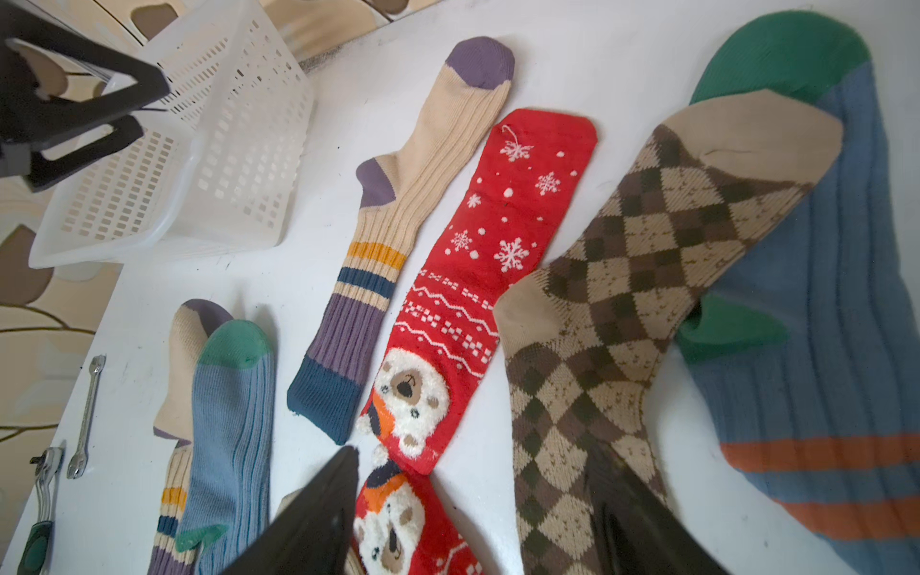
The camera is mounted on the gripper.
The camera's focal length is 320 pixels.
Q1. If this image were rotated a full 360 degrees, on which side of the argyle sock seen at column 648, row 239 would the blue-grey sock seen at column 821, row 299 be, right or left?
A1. right

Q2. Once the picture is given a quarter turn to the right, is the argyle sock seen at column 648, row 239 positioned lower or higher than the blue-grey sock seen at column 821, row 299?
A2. higher

